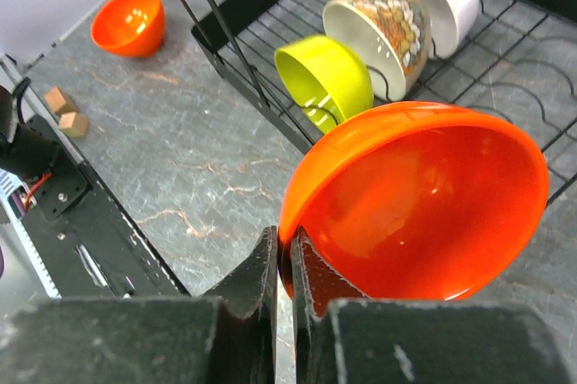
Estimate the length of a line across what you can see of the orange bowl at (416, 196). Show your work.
True size ≈ 10.5 cm
Opposite edges: (285, 196), (545, 204)
Apparent size = sqrt((545 - 285)^2 + (204 - 196)^2) = 260 px
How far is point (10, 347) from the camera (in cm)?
3.3
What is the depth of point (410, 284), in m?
0.180
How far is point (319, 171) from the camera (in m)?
0.123
